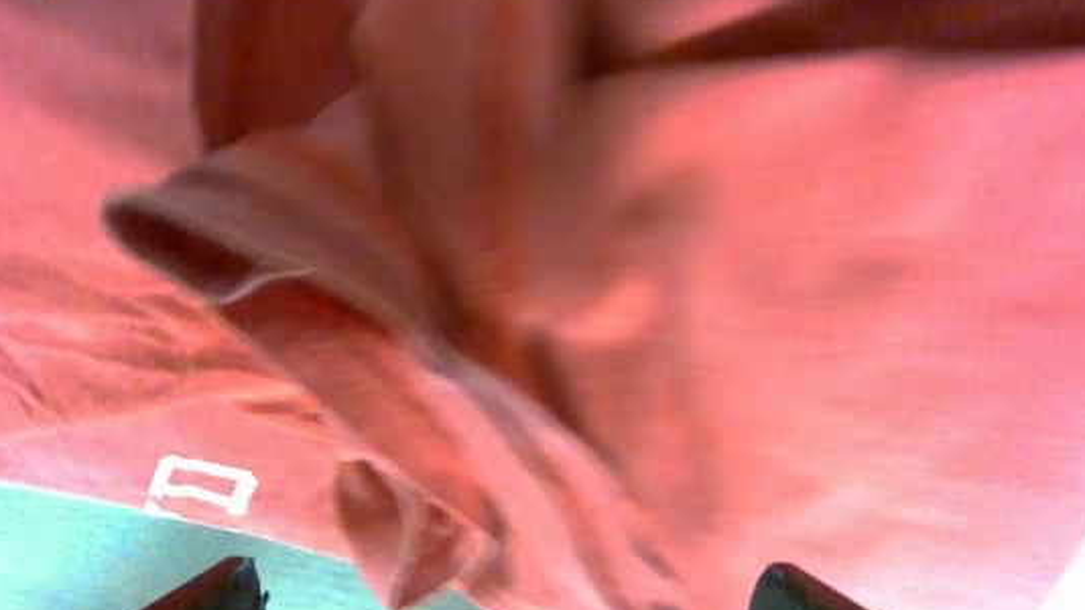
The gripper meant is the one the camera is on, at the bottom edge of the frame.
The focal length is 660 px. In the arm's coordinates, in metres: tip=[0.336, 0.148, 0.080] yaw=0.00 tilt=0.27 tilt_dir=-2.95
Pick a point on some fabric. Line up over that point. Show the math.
Fabric: pixel (689, 255)
Going straight down, the gripper lands at: (594, 343)
Gap right in the image ≈ 0.021 m
Gap up in the image ≈ 0.025 m
Image right, in the arm's axes = (cos(yaw), sin(yaw)) = (cos(0.00), sin(0.00)) = (1.000, 0.000)
Image up, in the arm's axes = (-sin(yaw), cos(yaw)) = (0.000, 1.000)
Move = gap right × image right + gap up × image up = 0.021 × (1.000, 0.000) + 0.025 × (0.000, 1.000) = (0.021, 0.025) m
Target = tip + move = (0.336, 0.148) + (0.021, 0.025) = (0.357, 0.173) m
Distance to move = √(0.021² + 0.025²) = 0.033 m
Lined up before the move (within 0.02 m)? 0.033 ≥ 0.02, so no
